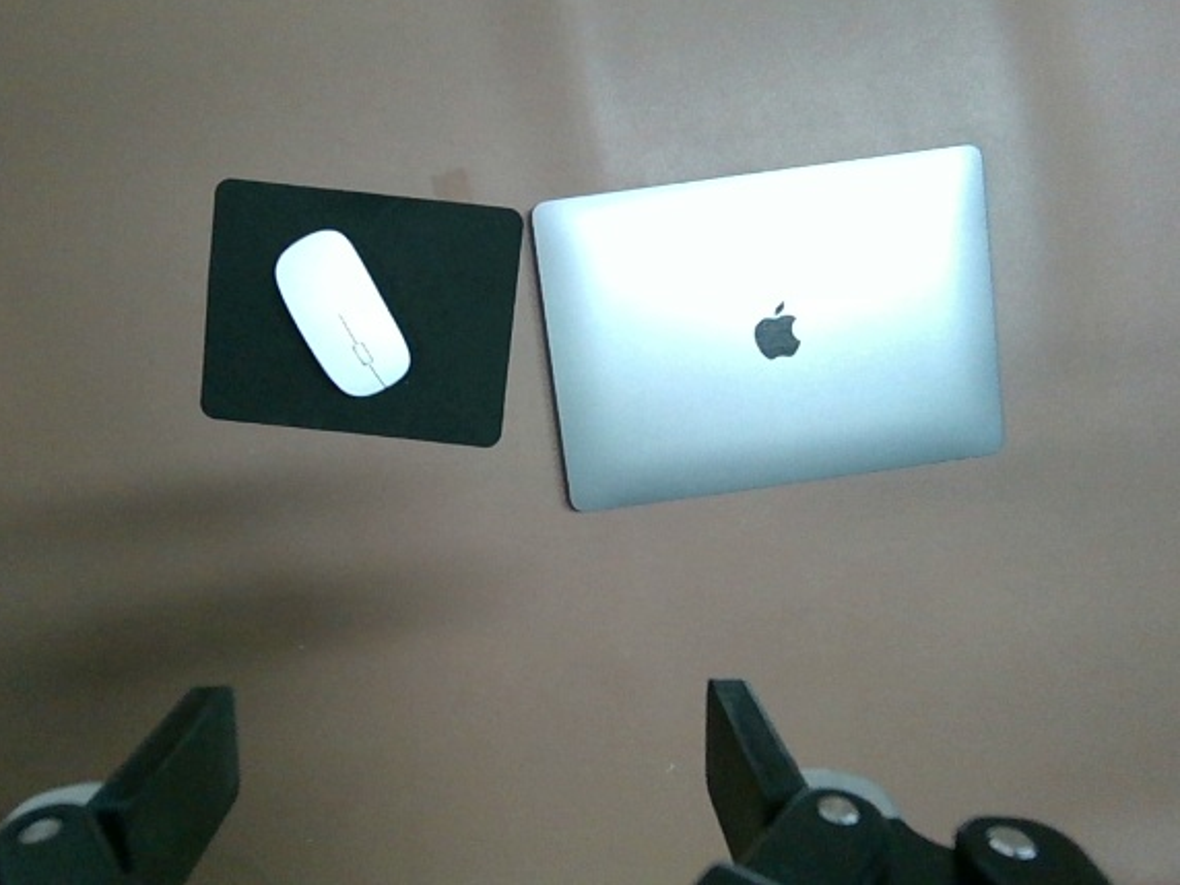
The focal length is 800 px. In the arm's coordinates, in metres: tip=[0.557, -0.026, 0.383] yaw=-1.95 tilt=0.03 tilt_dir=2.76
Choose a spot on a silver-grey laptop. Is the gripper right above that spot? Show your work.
Silver-grey laptop: at (782, 326)
Going straight down, the gripper lands at: (511, 423)
Error right in the picture ~ 0.183 m
Error up in the picture ~ 0.062 m
Picture right, in the arm's axes = (cos(yaw), sin(yaw)) = (cos(-1.95), sin(-1.95)) = (-0.370, -0.929)
Picture up, in the arm's axes = (-sin(yaw), cos(yaw)) = (0.929, -0.370)
Move = error right * picture right + error up * picture up = 0.183 * (-0.370, -0.929) + 0.062 * (0.929, -0.370) = (-0.010, -0.193) m
Goal = tip + move = (0.557, -0.026) + (-0.010, -0.193) = (0.547, -0.219) m
Distance to move = sqrt((-0.010)**2 + (-0.193)**2) = 0.193 m
Lined up (within 0.02 m)? 0.193 >= 0.02, so no
